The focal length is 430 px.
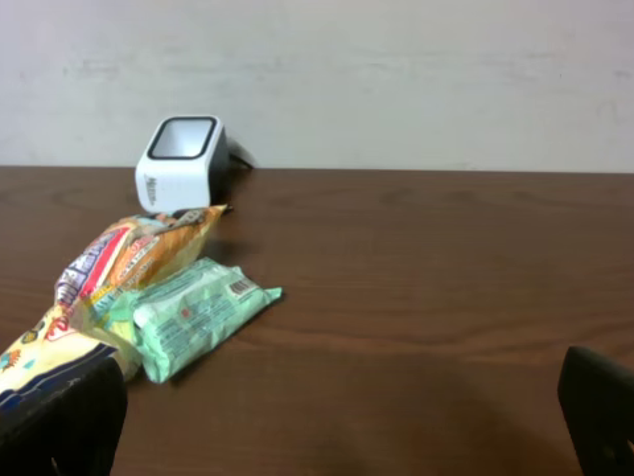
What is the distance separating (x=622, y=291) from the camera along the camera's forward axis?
356 millimetres

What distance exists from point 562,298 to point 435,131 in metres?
0.294

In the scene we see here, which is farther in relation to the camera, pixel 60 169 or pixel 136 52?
pixel 60 169

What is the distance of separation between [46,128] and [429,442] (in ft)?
2.203

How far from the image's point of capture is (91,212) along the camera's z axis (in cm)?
53.4

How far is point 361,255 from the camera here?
42.4 cm

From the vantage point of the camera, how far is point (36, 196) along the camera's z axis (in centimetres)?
58.4

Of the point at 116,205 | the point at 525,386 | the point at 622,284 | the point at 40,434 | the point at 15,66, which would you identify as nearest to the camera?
the point at 40,434

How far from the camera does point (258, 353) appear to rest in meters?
0.322

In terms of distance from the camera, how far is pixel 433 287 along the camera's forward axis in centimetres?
37.6

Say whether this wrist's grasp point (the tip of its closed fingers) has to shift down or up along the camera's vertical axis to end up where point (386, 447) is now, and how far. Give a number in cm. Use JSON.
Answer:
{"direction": "down", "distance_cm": 9.0}

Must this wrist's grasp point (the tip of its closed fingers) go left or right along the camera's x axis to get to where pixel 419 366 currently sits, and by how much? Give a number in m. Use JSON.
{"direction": "right", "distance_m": 0.069}

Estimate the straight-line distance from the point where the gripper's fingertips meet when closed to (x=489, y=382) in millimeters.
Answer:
232

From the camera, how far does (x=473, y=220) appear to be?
0.471m

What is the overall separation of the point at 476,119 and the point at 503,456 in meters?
0.433

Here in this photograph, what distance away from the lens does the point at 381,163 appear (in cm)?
60.3

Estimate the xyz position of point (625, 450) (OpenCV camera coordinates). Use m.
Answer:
(0.059, 0.040, 0.078)

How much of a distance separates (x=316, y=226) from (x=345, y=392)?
0.732 ft

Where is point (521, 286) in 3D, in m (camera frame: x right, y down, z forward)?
(0.180, 0.043, 0.371)

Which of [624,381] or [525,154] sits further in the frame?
[525,154]

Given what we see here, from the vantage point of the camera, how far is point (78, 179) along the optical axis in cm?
62.6

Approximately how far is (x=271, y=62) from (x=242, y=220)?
0.699ft

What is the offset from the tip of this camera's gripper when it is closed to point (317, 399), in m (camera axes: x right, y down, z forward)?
(-0.003, 0.073, 0.189)

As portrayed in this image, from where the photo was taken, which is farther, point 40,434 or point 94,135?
point 94,135

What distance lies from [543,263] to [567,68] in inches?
10.82

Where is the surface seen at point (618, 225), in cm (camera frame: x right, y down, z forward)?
(32.7, -1.4, 44.8)

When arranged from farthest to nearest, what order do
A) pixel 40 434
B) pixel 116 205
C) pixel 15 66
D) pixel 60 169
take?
pixel 60 169, pixel 15 66, pixel 116 205, pixel 40 434
